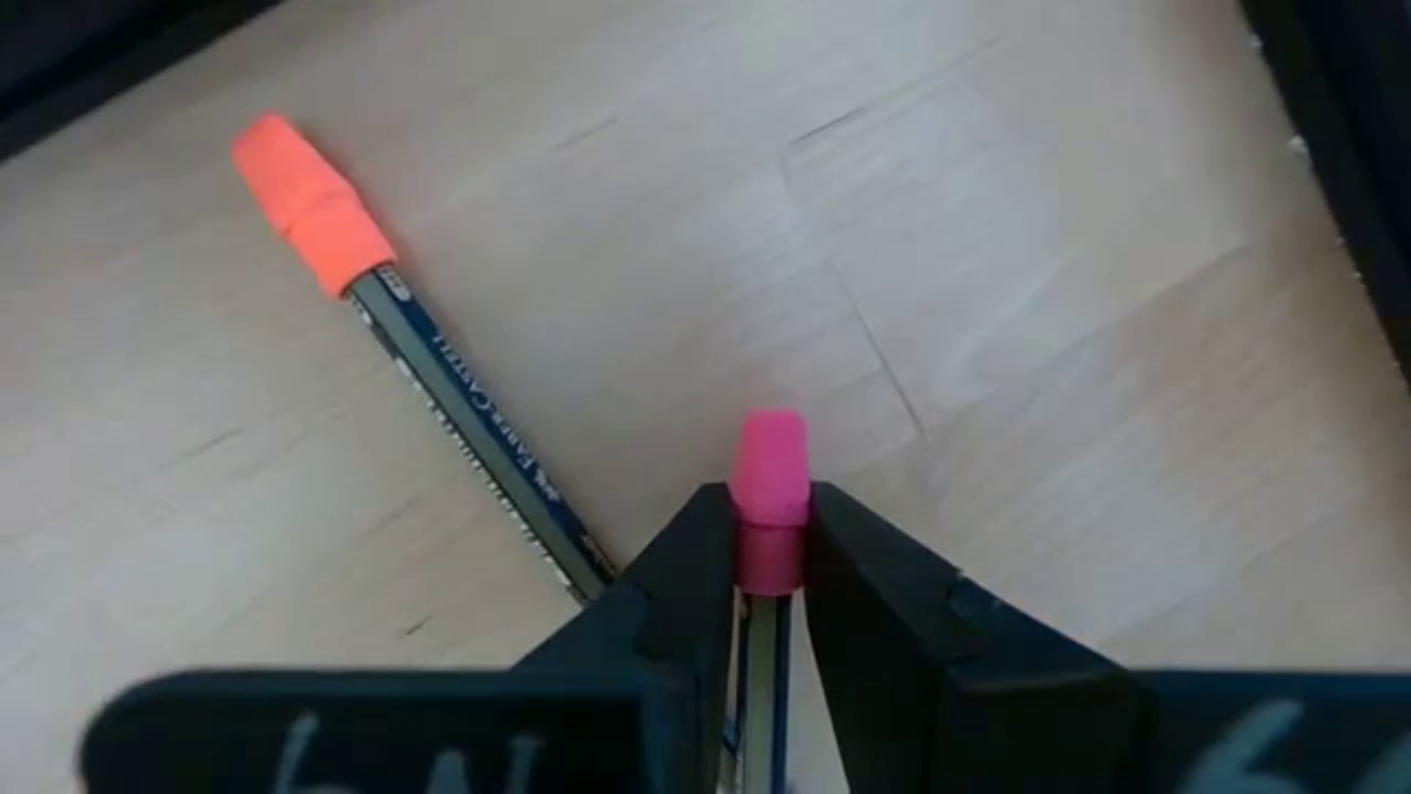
If the image is given a quarter turn counterclockwise, would the pink eraser near 772,486 end up above or below the orange eraser near 305,197?
above
If this image were mirrored top-to-bottom, would the orange eraser near 305,197 then be to the left or right of the pink eraser near 772,486?
left
Suppose the image is rotated 180 degrees. Which of the pink eraser near 772,486 or the orange eraser near 305,197 would end up nearer the top edge?
the pink eraser
